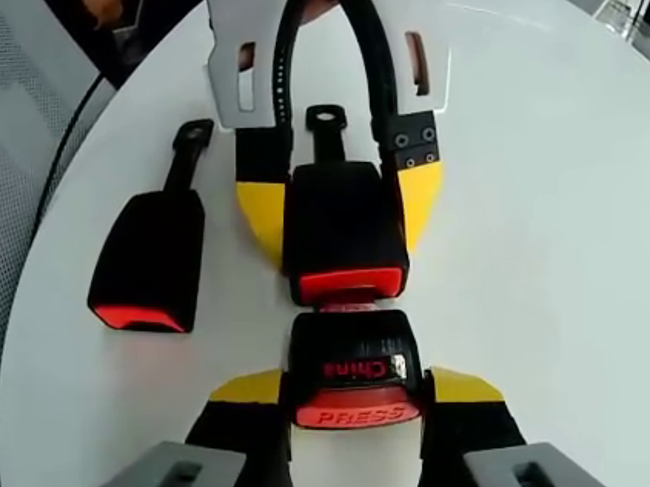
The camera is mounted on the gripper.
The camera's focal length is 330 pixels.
What depth would a depth sensor at the camera report for pixel <592, 379>? Answer in a sentence.

I'd estimate 12.2 centimeters.

Need the closer of pixel <524, 181> and pixel <242, 108> to the camera. Answer in a sentence.

Pixel <242, 108> is closer to the camera.

I want to know how far pixel <281, 387> is from the camera. Tell me briefly.

About 9.9 centimeters.

How much distance separates the camera from pixel <97, 148>? Answer in a sentence.

I'd say 22.0 centimeters.

Along the viewing direction, how far away is pixel <288, 164>? Tell me briefly.

13.2 centimeters from the camera.

What's the camera's distance to pixel <227, 356>? Answer in a sentence.

That's 13.8 centimeters.

